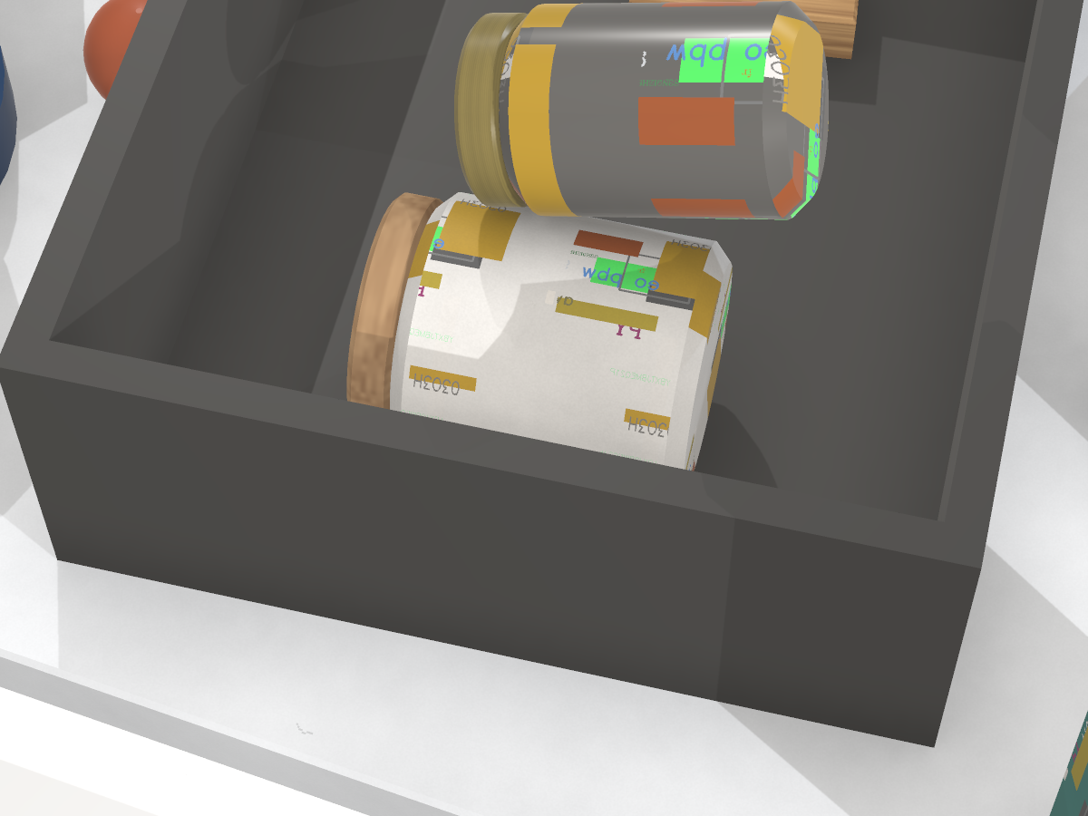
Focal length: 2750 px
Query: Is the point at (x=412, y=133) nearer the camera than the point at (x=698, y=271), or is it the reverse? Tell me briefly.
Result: The point at (x=698, y=271) is closer to the camera.
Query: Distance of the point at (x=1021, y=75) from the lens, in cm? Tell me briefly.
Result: It's 103.6cm away.
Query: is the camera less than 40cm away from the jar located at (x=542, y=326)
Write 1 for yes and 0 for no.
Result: 0
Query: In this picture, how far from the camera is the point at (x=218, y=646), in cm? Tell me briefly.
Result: The point at (x=218, y=646) sits about 91.2cm away.
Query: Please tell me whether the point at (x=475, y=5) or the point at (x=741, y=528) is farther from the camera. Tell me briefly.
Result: The point at (x=475, y=5) is the farther one.
